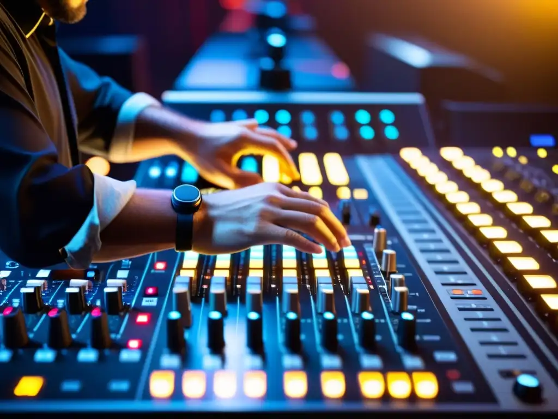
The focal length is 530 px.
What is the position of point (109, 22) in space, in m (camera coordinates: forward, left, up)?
(1.98, 0.64, 0.71)

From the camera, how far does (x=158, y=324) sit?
611 millimetres

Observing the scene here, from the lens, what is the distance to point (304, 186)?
1.04 meters

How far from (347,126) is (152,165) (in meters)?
0.48

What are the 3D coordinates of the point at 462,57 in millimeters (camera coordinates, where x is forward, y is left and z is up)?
(1703, -593, 493)

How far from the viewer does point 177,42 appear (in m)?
2.38

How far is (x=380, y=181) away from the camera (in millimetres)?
1068

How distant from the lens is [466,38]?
2.04m

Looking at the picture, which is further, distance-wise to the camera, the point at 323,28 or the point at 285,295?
the point at 323,28

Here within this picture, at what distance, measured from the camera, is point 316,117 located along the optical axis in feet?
4.26

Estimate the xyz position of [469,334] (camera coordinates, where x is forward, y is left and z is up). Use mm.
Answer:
(604, -219, -143)

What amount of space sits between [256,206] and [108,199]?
200 mm

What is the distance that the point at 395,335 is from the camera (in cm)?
60

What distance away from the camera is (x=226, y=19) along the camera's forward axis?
2777 mm

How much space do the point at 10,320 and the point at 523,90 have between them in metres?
1.69

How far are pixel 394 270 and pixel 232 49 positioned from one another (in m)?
1.46

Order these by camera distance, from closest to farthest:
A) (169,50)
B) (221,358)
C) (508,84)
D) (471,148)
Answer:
(221,358)
(471,148)
(508,84)
(169,50)

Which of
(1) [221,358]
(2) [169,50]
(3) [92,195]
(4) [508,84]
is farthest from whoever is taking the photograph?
(2) [169,50]

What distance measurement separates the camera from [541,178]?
1.01m

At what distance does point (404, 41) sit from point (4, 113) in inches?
60.4

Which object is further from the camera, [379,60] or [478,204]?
[379,60]

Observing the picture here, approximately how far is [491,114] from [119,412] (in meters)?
1.15

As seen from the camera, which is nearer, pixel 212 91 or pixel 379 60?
pixel 212 91
